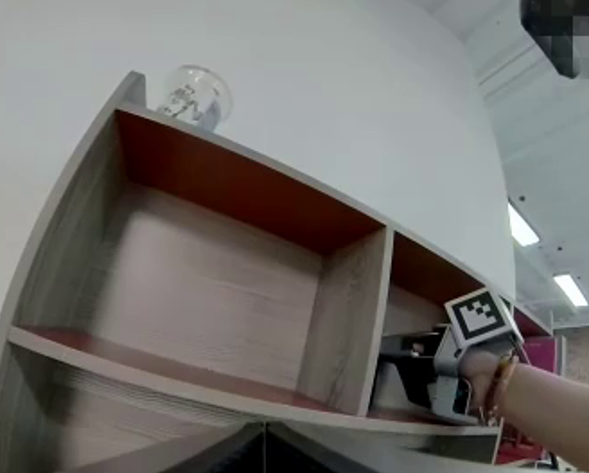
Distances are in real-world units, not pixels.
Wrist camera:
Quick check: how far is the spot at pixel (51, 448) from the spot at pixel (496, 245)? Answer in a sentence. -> Going straight from the spot at pixel (51, 448) to the spot at pixel (496, 245) covers 1012 mm.
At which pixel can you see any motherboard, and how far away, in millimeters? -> This photo doesn't show any motherboard.
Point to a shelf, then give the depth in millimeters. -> (157, 378), 154 mm
